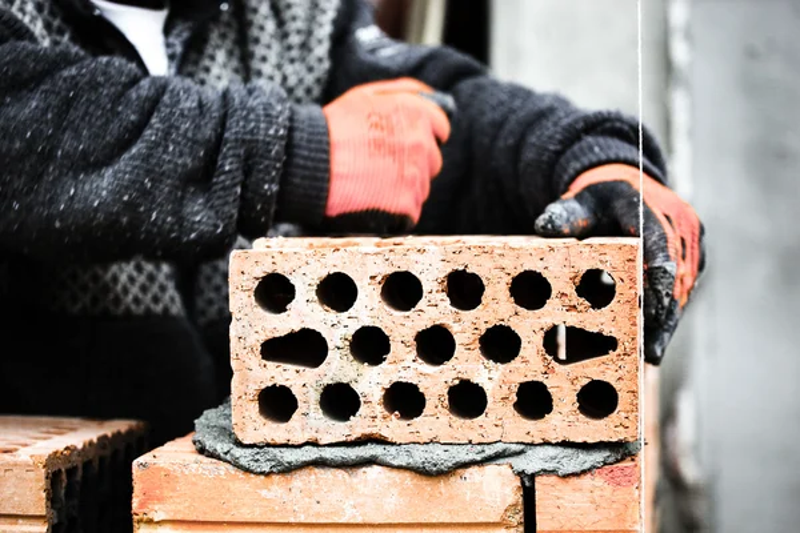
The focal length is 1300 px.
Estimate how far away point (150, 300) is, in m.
1.11
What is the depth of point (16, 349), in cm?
110.0
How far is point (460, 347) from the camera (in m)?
0.79
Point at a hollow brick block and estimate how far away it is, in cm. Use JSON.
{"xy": [434, 309], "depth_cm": 79.2}
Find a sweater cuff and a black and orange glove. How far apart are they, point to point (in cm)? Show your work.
Sweater cuff: pixel (306, 168), depth ≈ 91.9 cm
Black and orange glove: pixel (662, 239), depth ≈ 86.5 cm
Gap in the image plane ≈ 24.6 cm
Depth gap = 91.9 − 86.5 = 5.4 cm
Straight-line distance = √(gap in the image plane² + depth gap²) = √(24.6² + 5.4²) = 25.2 cm
